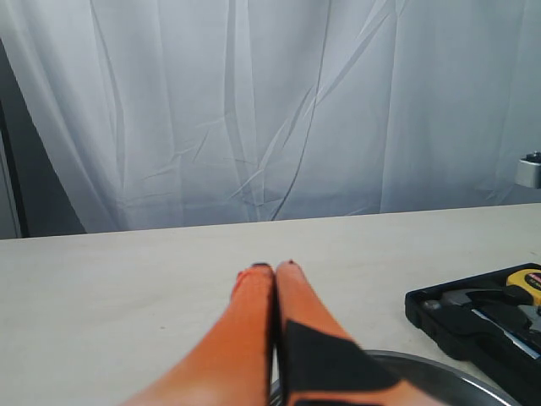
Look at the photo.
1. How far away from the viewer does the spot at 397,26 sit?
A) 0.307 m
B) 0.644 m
B)
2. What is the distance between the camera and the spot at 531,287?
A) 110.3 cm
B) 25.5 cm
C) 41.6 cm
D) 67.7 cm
C)
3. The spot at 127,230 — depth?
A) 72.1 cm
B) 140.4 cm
A)
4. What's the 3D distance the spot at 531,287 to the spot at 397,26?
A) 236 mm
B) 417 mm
B)
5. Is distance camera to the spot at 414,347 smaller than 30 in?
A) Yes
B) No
A)
